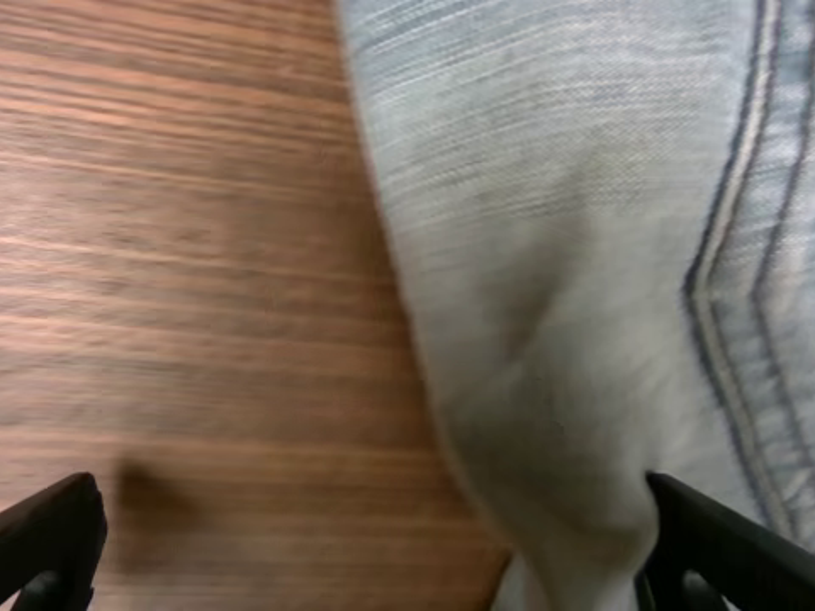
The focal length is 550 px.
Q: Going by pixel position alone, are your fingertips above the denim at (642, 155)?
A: no
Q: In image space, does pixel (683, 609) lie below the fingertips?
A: yes
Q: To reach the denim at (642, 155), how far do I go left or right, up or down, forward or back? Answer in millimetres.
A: right by 58, up by 50 and forward by 49
